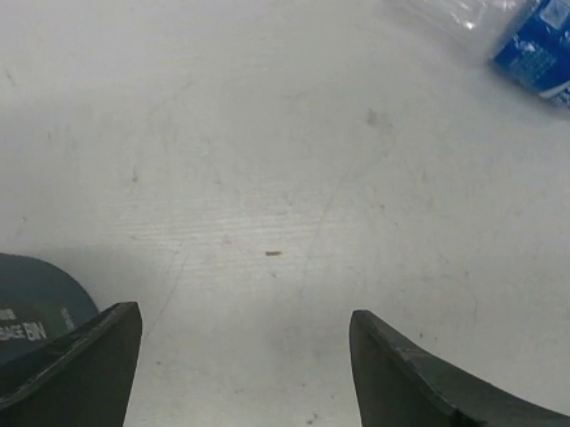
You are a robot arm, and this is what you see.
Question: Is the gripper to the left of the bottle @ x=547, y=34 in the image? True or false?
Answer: True.

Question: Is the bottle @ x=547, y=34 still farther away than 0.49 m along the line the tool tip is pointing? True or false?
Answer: False.

